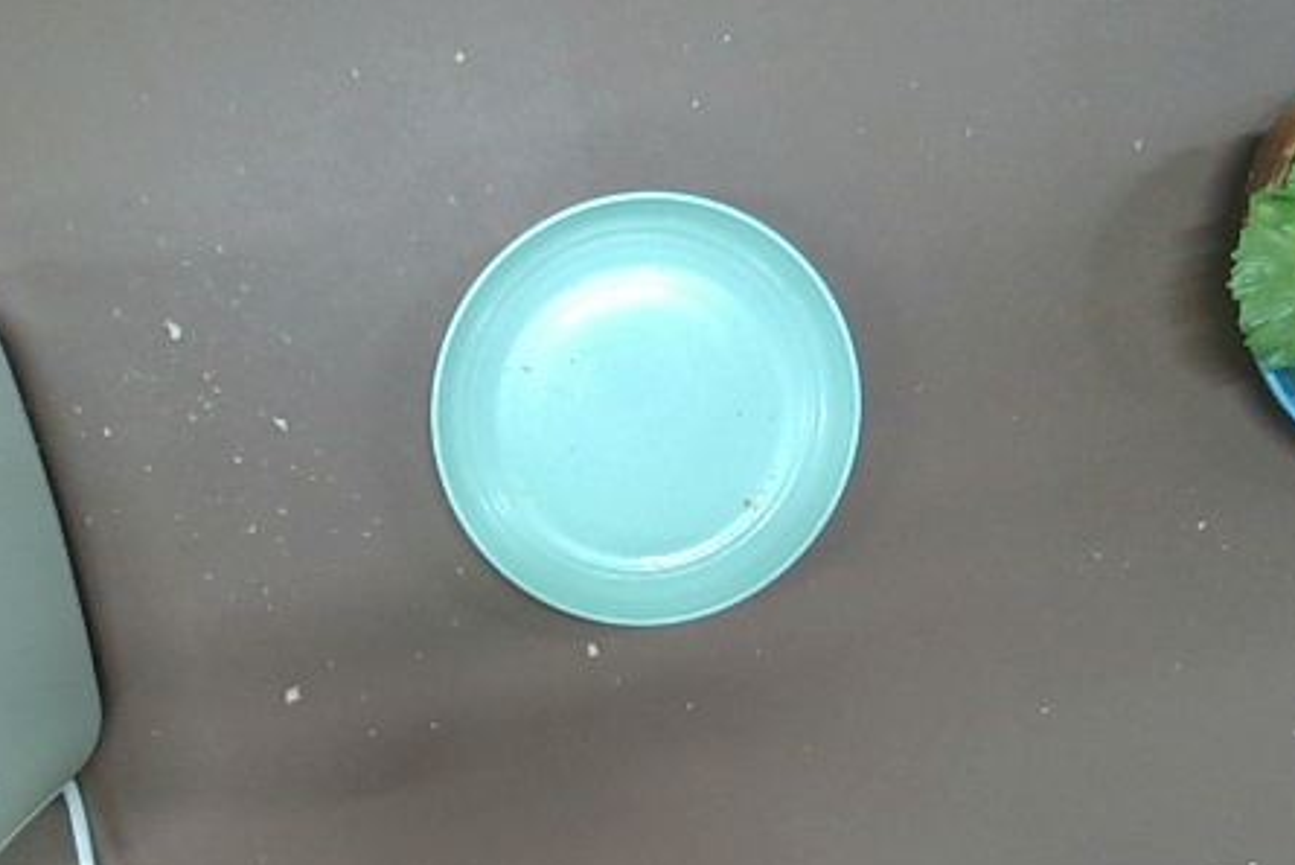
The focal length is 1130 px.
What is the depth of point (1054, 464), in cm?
55.4
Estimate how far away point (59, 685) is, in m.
0.498
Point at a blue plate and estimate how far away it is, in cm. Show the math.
Pixel: (647, 409)
Edge pixels: (492, 562), (799, 255)
Apparent span = sqrt((799 - 492)**2 + (562 - 255)**2) = 434 px
True span ~ 19.8 cm
Distance from the camera = focal length * true span / apparent span = 1130 * 19.8 / 434 = 51.6 cm
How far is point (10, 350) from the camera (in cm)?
52.7
